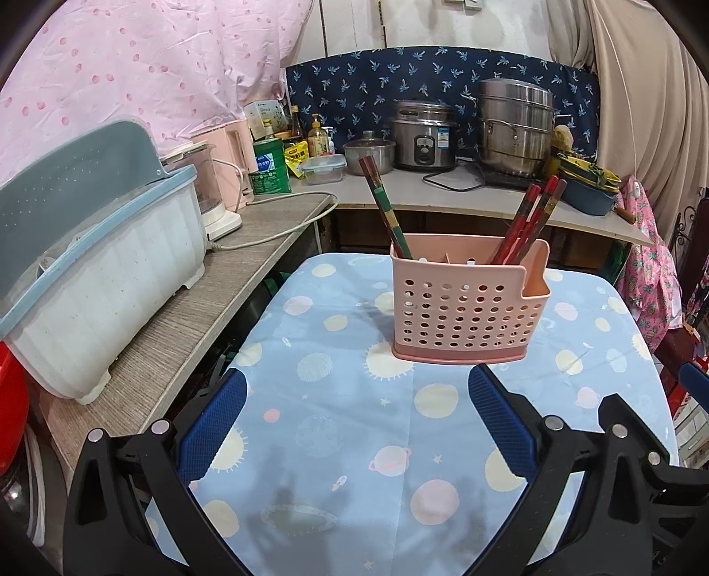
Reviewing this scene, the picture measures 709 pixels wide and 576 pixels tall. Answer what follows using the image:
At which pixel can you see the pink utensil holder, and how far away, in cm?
(465, 301), 26.4 cm

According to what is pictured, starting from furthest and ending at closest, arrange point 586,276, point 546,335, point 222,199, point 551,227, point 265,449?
point 551,227 → point 222,199 → point 586,276 → point 546,335 → point 265,449

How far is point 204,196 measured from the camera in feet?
1.773

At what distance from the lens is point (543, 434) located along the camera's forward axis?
0.191 feet

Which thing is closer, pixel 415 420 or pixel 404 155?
pixel 415 420

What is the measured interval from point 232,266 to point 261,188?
40.4 centimetres

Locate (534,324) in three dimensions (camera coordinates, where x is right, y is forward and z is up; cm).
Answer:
(21.4, 27.4, -4.4)

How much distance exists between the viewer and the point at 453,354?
314 mm

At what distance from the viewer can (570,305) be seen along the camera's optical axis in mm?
362

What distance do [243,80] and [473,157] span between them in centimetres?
102.8

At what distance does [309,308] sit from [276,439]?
21.9 centimetres

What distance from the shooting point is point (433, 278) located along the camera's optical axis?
25.7cm

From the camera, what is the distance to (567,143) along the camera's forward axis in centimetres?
66.0

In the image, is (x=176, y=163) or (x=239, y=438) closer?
(x=239, y=438)

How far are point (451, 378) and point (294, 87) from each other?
1.328m

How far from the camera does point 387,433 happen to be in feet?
0.848

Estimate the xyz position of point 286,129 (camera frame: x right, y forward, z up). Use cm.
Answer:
(-31.7, 107.1, 72.5)

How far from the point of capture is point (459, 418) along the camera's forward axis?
259mm
